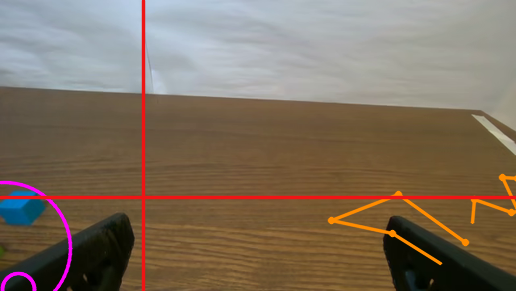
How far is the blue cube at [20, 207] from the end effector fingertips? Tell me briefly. Looks like 32.3 centimeters.
